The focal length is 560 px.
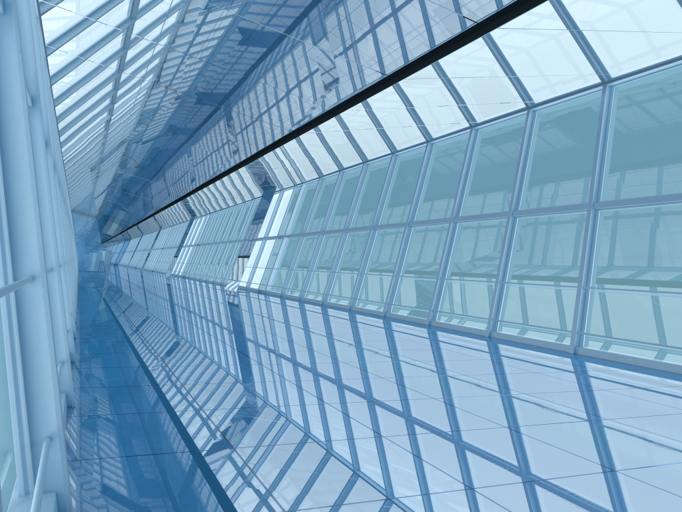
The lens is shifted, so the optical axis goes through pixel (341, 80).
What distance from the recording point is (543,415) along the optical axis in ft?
14.8

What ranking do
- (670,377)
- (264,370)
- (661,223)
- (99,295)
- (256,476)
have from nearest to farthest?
(256,476), (264,370), (670,377), (99,295), (661,223)

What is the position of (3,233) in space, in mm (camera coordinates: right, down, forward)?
(-23346, 10571, 39025)

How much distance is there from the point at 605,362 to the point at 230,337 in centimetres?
528

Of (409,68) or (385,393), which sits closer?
(385,393)

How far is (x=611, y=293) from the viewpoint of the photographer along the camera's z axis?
4671 centimetres

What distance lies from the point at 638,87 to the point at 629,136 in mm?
5135

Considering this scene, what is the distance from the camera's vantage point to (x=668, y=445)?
3851mm

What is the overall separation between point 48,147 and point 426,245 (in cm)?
3607

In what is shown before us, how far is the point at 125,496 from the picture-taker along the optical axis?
2.61m

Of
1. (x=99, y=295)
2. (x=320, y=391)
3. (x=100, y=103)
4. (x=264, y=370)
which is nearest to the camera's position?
(x=320, y=391)

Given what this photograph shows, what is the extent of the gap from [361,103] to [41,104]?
15.0 feet

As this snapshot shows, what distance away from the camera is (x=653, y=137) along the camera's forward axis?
173 ft

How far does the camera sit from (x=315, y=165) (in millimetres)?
17702

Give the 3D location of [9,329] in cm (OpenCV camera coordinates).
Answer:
(-2267, 1701, 3858)

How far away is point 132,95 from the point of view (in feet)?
37.0

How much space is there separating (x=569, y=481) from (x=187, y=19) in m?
6.24

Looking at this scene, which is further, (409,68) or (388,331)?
(388,331)

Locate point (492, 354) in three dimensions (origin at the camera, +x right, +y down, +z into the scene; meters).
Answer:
(2.13, 3.84, 7.91)

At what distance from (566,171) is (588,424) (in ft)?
159

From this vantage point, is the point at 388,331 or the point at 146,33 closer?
the point at 146,33

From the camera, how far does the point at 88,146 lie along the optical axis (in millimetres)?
17446

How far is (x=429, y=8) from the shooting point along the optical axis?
19.3 feet
